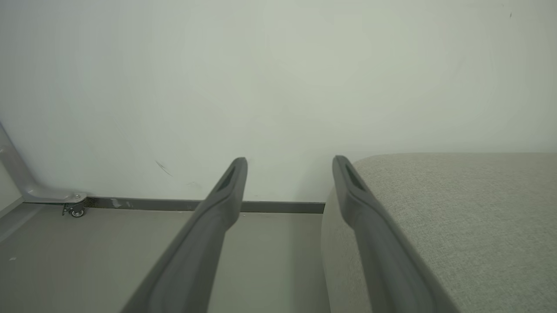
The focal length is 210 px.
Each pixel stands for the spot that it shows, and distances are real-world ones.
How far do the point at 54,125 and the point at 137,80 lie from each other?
0.323m

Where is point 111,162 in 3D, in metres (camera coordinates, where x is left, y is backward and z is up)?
(0.525, -0.667, 0.034)

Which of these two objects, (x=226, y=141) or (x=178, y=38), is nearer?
(x=178, y=38)

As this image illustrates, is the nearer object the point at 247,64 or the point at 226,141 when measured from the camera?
the point at 247,64

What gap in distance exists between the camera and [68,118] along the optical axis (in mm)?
589

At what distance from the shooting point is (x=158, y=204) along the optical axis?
0.751 m

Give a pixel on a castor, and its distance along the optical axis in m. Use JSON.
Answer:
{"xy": [74, 211], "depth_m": 0.704}

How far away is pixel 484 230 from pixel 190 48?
610 millimetres

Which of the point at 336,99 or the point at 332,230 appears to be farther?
the point at 336,99

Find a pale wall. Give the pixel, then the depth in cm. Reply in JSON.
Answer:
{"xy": [278, 87], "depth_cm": 52.6}

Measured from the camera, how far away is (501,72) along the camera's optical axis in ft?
1.558

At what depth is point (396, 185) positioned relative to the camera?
1.042 ft

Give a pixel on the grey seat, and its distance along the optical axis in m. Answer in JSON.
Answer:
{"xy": [457, 209], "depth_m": 0.260}

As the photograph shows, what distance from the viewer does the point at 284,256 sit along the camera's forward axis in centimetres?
62.4

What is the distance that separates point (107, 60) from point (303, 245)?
712 mm

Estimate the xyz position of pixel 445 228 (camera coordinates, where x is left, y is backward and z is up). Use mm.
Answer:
(-189, -240, -63)

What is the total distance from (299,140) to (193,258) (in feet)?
1.837

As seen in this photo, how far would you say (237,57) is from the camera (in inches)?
19.46

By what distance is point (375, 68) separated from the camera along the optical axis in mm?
491

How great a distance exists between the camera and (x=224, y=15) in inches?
17.78
